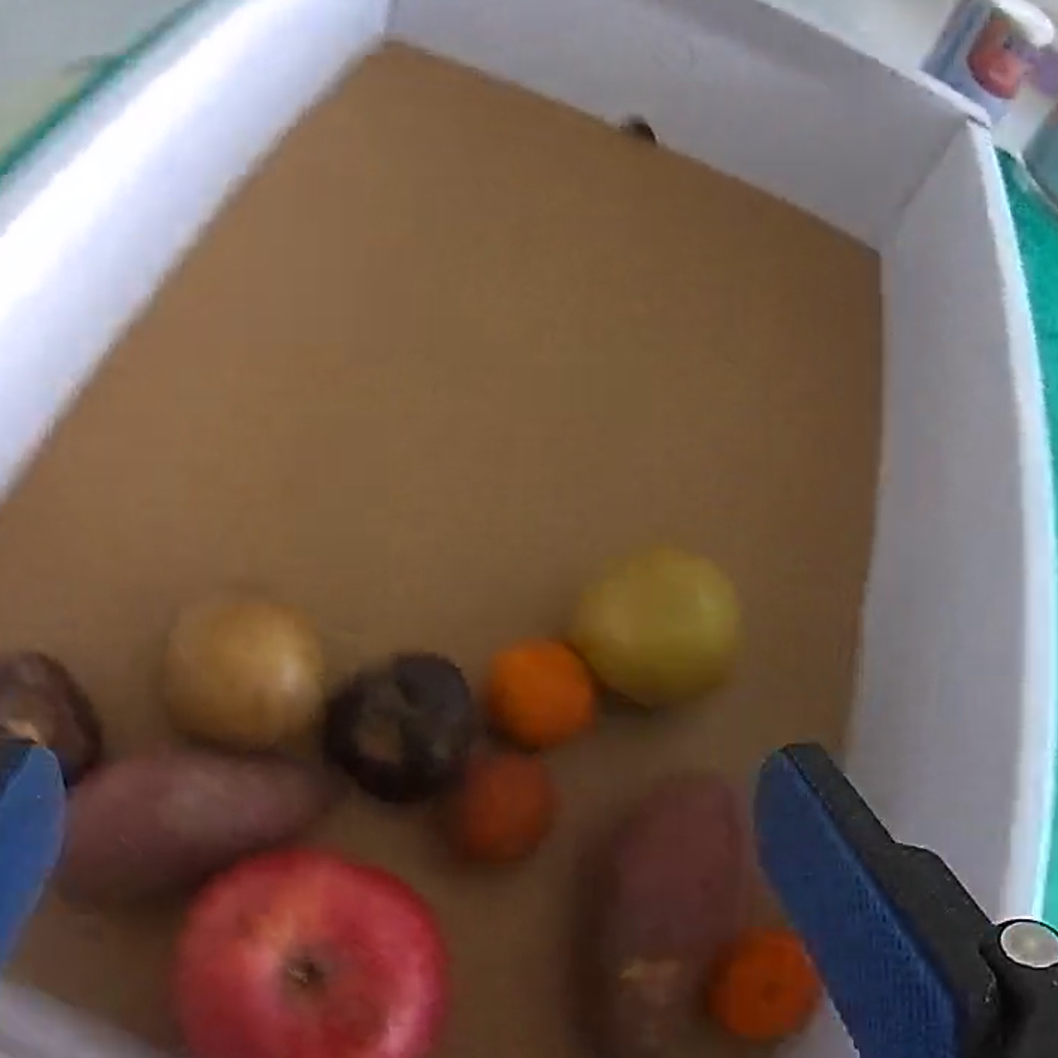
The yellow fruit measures 4.6 centimetres across.
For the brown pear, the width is 4.3 centimetres.
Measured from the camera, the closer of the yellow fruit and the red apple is the red apple.
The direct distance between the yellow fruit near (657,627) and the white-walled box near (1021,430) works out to 13.3 centimetres.
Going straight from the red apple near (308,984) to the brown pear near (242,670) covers 8.0 centimetres.
